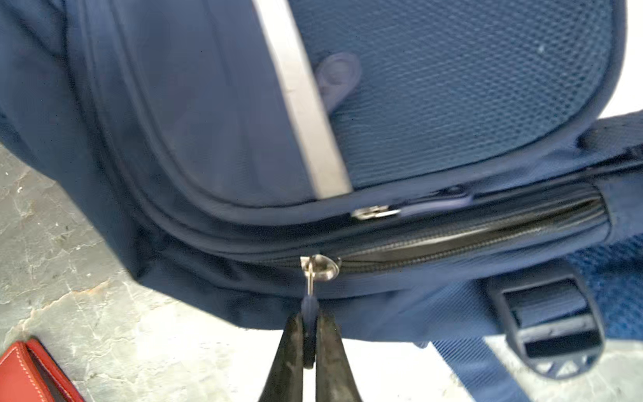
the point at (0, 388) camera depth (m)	0.176
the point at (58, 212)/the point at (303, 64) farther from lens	point at (58, 212)
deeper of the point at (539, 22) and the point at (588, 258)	point at (588, 258)
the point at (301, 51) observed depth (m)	0.083
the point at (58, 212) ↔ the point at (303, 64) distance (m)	0.209
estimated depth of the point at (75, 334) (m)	0.182
